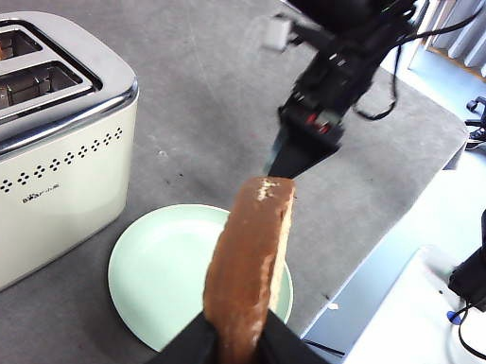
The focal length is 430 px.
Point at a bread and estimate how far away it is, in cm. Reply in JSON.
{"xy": [246, 267], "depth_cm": 10.2}
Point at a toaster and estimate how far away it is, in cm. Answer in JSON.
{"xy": [30, 141], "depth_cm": 30.8}
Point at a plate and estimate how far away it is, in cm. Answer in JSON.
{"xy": [160, 259], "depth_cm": 48.1}
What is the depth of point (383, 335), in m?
0.502
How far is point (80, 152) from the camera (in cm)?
35.6
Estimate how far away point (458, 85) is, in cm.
307.3
